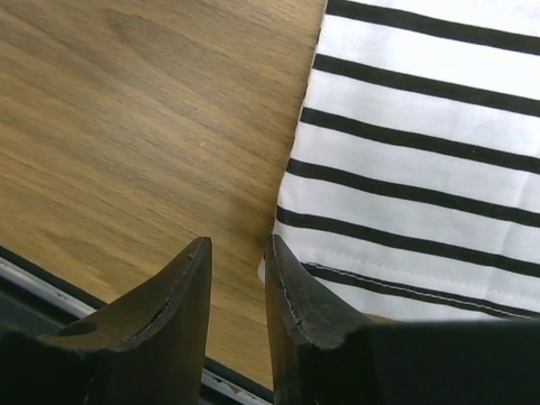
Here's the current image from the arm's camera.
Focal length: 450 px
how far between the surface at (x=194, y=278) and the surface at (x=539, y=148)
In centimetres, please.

about 12.6 centimetres

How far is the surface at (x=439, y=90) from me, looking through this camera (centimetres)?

about 15.2 centimetres

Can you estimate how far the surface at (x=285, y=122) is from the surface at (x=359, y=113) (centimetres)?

about 2.6 centimetres

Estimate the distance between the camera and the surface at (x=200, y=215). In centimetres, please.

about 17.6 centimetres

